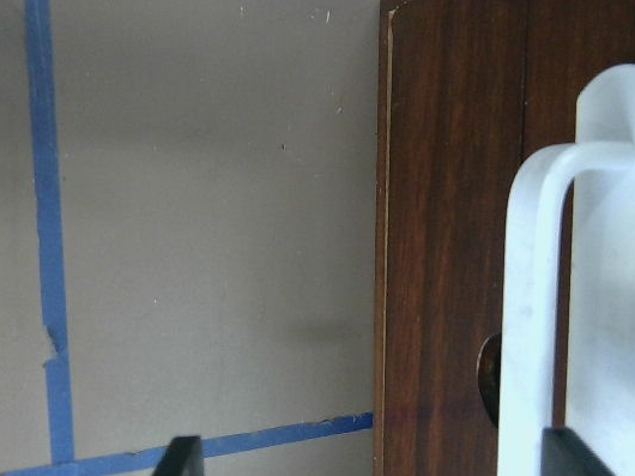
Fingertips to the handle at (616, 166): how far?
about 102 millimeters
